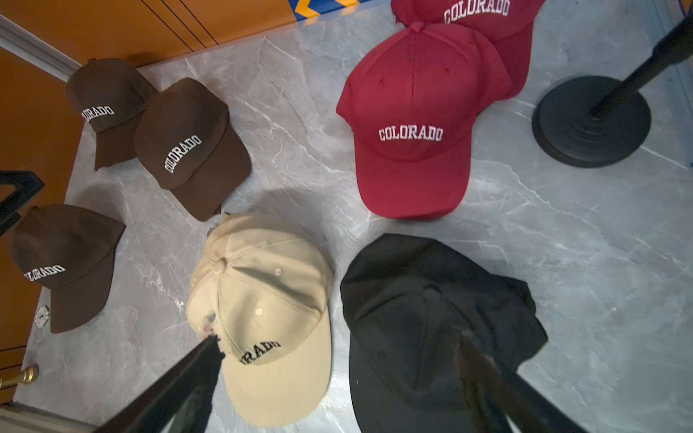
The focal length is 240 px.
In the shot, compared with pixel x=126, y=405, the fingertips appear higher.
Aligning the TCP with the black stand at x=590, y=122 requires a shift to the right.
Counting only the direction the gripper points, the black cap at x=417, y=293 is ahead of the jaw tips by 0.114 metres.
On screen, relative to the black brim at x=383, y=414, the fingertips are higher.
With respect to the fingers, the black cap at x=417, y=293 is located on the right.
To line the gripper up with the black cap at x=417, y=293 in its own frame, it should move 0.074 metres right and 0.083 metres down.
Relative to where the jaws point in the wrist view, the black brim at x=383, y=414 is 0.249 metres down.
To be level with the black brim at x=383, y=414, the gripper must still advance 0.099 metres.
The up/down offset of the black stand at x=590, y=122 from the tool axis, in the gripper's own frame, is 0.046 metres up.
